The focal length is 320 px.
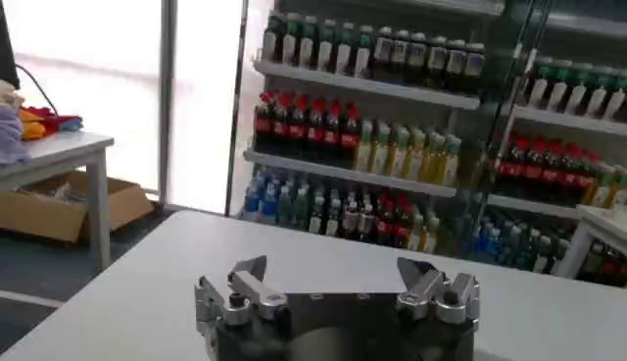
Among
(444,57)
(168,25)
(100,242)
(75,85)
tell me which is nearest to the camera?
(100,242)

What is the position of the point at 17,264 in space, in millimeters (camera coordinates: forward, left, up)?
(1598, 1479, -396)

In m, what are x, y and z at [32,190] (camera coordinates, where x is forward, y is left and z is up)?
(2.040, 1.792, -0.039)

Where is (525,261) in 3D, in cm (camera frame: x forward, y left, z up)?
(140.1, -92.2, -33.5)

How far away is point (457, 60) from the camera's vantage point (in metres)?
1.24

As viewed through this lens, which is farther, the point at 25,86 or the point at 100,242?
the point at 25,86

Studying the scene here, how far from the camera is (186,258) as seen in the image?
0.47 m

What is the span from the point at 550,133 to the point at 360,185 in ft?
3.15

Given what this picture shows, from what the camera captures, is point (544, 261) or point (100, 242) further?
point (544, 261)

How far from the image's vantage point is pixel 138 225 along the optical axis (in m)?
2.04

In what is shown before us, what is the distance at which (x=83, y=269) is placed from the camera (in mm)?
1634

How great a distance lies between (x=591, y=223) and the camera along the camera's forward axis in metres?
1.12

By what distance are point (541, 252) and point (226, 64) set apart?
6.112 feet

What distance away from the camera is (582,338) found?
44.6cm

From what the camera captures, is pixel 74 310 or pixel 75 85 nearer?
pixel 74 310

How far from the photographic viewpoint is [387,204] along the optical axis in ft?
4.58

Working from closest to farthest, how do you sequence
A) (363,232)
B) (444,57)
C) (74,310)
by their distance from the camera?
(74,310) < (444,57) < (363,232)

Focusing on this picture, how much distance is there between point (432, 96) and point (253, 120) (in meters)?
0.75

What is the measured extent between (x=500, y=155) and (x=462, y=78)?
0.35 meters

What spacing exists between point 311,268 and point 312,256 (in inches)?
1.41

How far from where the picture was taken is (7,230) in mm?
1832

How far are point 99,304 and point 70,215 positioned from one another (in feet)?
5.75

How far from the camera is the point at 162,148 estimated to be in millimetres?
2045
